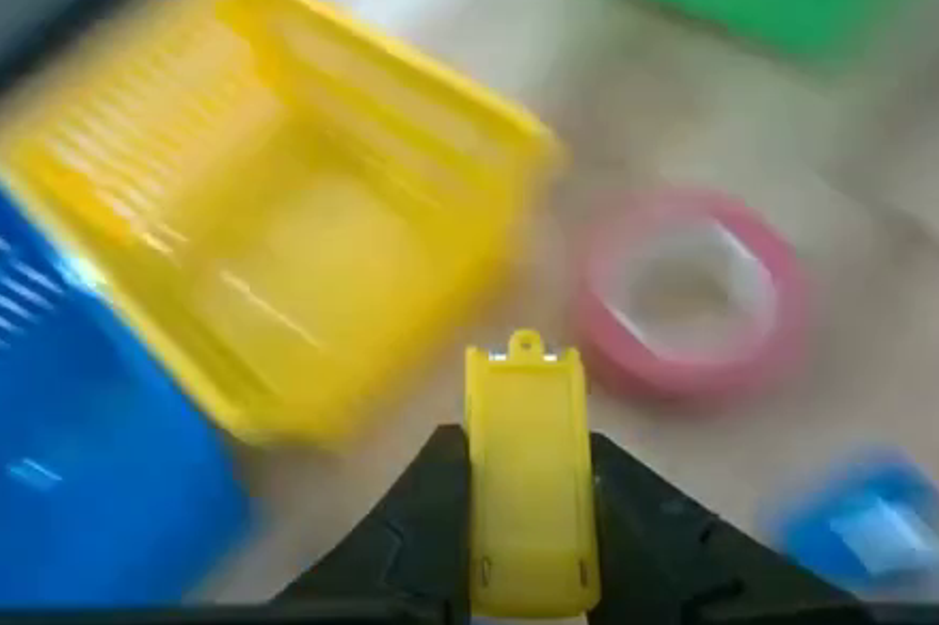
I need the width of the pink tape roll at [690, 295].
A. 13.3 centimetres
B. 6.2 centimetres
B. 6.2 centimetres

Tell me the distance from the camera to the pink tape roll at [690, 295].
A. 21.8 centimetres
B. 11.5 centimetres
A. 21.8 centimetres

